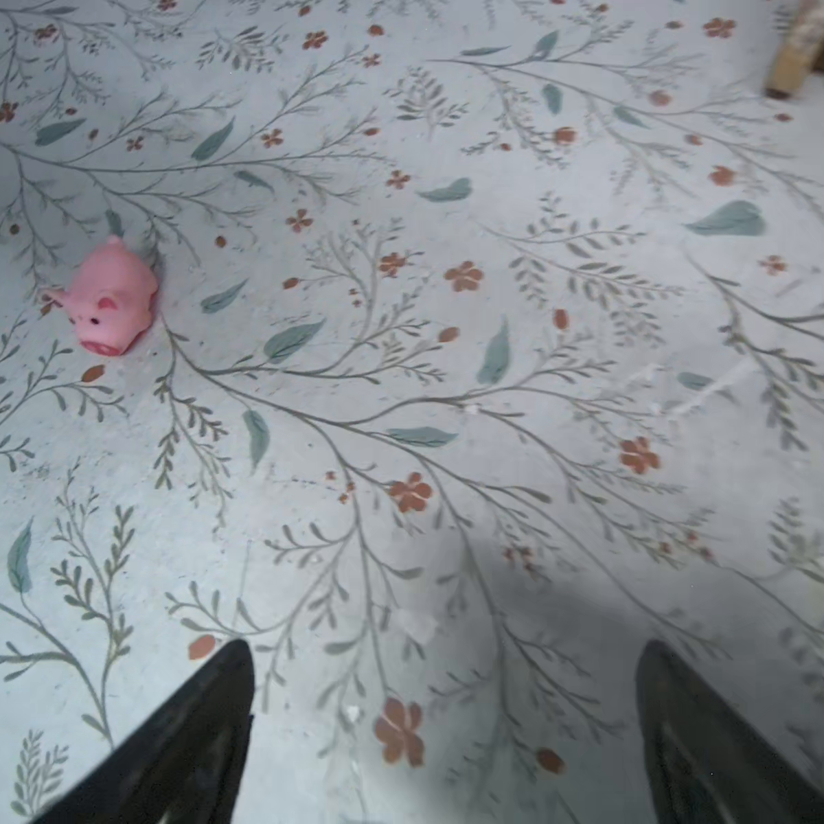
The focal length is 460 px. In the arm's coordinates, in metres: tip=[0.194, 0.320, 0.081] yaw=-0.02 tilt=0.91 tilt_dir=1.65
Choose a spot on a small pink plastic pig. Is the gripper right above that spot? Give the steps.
Small pink plastic pig: at (106, 301)
Spot straight below the gripper: (467, 650)
Gap right in the picture ≈ -0.152 m
Gap up in the picture ≈ 0.128 m
Picture right, in the arm's axes = (cos(yaw), sin(yaw)) = (cos(-0.02), sin(-0.02)) = (1.000, -0.020)
Picture up, in the arm's axes = (-sin(yaw), cos(yaw)) = (0.020, 1.000)
Move = gap right × picture right + gap up × picture up = -0.152 × (1.000, -0.020) + 0.128 × (0.020, 1.000) = (-0.149, 0.131) m
New position = tip + move = (0.194, 0.320) + (-0.149, 0.131) = (0.045, 0.451) m
Distance to move = √((-0.149)² + 0.131²) = 0.198 m
Lined up (within 0.02 m)? 0.198 ≥ 0.02, so no
